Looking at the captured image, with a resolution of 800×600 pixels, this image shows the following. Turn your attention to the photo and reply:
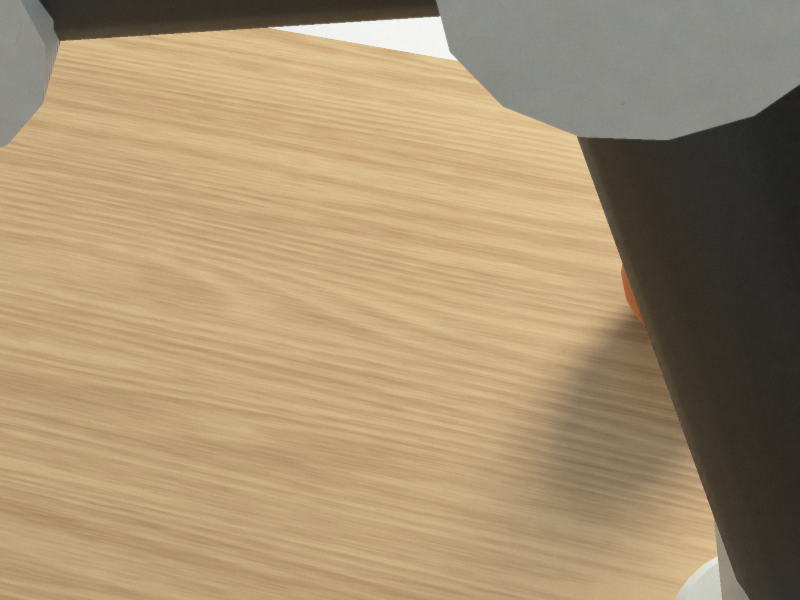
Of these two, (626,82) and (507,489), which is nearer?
(626,82)

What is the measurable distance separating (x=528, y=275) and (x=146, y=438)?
0.725 feet

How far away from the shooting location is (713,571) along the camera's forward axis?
2.063 feet

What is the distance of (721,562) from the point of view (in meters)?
0.562

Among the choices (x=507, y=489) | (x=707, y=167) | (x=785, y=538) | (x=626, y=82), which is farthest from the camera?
(x=507, y=489)

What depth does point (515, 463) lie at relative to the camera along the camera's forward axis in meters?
0.704

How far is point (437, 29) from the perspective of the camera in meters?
2.087

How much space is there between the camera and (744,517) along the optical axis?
46.7 cm

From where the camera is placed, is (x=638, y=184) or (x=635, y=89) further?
(x=638, y=184)

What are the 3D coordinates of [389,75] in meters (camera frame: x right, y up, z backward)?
(-0.006, 0.137, -0.875)

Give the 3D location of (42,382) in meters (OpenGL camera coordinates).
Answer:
(-0.183, -0.042, -0.736)

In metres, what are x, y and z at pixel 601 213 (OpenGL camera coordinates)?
(0.113, 0.048, -0.805)

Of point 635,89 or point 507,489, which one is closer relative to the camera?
point 635,89

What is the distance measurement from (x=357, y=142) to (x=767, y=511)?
0.439 m

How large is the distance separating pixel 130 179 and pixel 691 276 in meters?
0.514

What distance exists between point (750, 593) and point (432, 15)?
0.289m

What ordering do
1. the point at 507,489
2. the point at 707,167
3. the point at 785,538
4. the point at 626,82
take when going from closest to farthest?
the point at 626,82
the point at 707,167
the point at 785,538
the point at 507,489

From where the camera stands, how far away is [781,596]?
0.504 meters

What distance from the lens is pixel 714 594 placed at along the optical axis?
0.622m

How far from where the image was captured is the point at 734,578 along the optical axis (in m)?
0.548

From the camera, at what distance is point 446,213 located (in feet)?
2.644

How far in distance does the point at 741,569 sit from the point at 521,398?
0.758 feet
